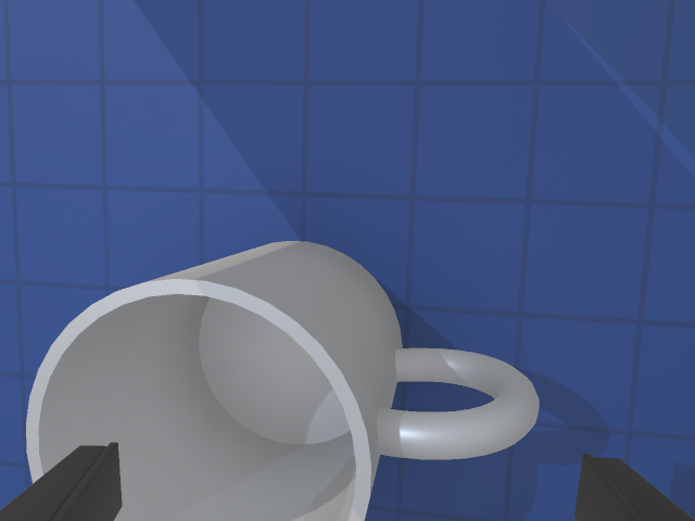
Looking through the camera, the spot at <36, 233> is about 8.3 in away.
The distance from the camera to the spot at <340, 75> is 7.3 in.
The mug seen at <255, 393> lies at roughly 7.9 in from the camera.
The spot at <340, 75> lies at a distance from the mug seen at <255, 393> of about 4.4 in.
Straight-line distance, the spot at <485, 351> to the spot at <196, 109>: 5.0 in.
